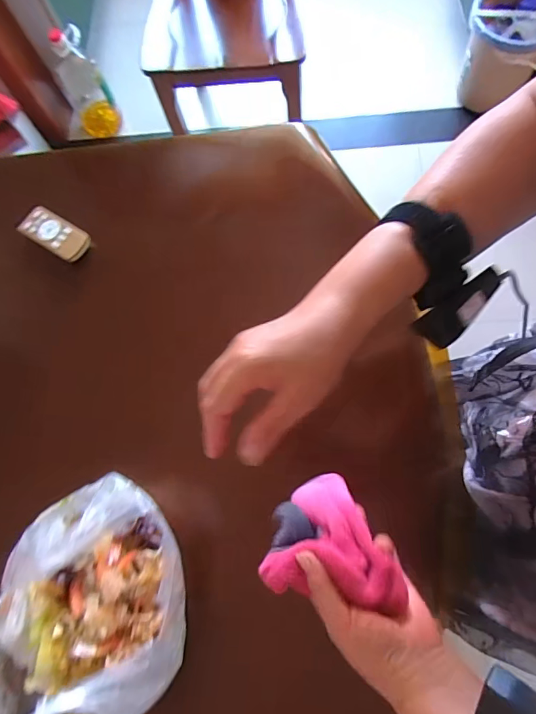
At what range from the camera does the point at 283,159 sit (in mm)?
642

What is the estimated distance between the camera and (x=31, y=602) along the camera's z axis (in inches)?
15.12

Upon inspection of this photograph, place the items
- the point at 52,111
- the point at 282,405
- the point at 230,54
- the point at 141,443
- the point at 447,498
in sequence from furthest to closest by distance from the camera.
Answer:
the point at 52,111 → the point at 230,54 → the point at 141,443 → the point at 447,498 → the point at 282,405

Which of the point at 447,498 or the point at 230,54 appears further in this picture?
the point at 230,54

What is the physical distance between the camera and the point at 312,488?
40.5 centimetres

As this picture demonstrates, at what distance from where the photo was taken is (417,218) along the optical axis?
0.937ft

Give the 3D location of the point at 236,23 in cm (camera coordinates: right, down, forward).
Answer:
(-8.1, -85.0, 107.7)

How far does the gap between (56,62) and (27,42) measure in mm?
88

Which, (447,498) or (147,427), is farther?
(147,427)

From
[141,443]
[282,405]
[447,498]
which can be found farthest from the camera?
[141,443]

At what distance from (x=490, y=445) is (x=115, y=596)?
1.210 feet

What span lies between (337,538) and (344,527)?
0.038ft

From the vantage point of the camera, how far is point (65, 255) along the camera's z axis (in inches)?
24.01

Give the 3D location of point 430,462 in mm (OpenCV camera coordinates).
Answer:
(207, 135, 539)

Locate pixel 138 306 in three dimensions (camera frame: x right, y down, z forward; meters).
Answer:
(-0.195, -0.075, 0.635)

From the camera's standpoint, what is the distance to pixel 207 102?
162.5 cm

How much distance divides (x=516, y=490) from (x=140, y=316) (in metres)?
0.519

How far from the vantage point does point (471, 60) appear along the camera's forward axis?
1.242 meters

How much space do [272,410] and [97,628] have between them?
26.7 centimetres

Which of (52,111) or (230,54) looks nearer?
(230,54)

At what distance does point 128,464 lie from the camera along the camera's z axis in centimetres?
59.2

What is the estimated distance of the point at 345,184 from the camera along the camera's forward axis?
638mm

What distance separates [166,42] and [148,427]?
1295 millimetres
